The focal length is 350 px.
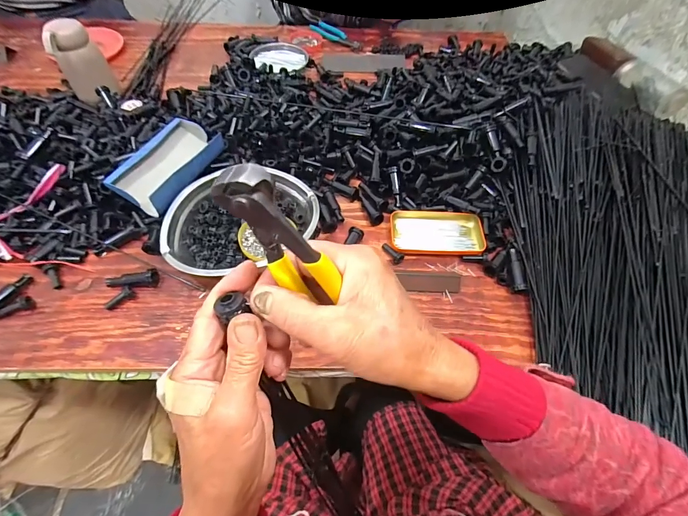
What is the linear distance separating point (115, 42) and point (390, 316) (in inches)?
43.51

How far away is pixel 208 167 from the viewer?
575mm

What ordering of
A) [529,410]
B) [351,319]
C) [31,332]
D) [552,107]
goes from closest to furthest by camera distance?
1. [351,319]
2. [529,410]
3. [31,332]
4. [552,107]

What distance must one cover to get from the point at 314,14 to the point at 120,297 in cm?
95.9

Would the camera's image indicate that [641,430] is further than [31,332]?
No

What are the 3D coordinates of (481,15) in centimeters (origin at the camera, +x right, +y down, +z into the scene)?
(69.1, -122.1, 177.4)

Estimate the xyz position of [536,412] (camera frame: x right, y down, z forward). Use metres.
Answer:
(0.121, 0.097, 0.221)

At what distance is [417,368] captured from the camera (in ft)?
0.665

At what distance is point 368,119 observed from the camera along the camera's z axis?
2.129 feet

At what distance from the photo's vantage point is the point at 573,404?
0.236 m

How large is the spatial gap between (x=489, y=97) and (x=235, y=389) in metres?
0.701

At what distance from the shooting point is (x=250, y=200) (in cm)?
16.4

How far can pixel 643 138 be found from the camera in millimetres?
579

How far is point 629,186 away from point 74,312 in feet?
2.731

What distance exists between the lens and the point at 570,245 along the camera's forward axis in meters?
0.517

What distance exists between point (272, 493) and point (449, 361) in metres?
0.447

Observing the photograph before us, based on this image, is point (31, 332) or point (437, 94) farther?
point (437, 94)

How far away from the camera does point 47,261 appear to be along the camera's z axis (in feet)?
1.651

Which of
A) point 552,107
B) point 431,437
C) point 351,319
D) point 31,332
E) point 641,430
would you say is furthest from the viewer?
point 552,107

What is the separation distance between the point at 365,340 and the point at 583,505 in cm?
19.4

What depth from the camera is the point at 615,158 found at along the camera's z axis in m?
0.571

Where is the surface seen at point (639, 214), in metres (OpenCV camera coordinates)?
(0.441, -0.065, 0.525)

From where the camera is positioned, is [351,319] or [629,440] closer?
[351,319]
